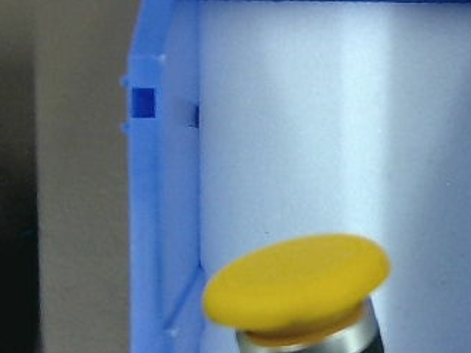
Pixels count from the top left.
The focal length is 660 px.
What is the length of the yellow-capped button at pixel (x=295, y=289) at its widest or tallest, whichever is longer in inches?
~1.7 inches

